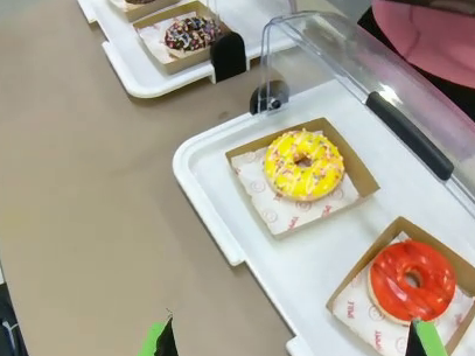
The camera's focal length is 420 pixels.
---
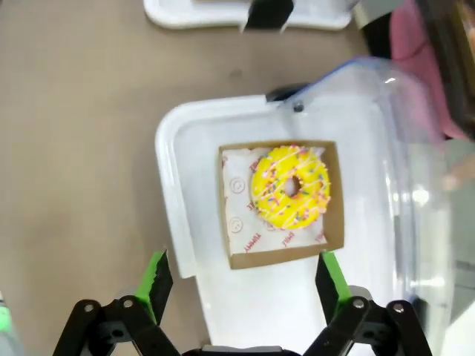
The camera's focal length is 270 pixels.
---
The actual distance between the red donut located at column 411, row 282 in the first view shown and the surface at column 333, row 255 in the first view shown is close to 9.2 cm.
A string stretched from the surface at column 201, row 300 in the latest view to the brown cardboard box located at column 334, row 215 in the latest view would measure 18.8 cm.
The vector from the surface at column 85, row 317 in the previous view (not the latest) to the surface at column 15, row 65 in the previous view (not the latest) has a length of 52.8 cm.
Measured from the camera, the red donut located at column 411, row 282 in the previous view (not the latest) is 41.5 cm away.
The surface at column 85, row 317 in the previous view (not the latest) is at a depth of 43.2 cm.
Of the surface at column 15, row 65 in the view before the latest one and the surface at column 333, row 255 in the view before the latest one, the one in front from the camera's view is the surface at column 333, row 255 in the view before the latest one.
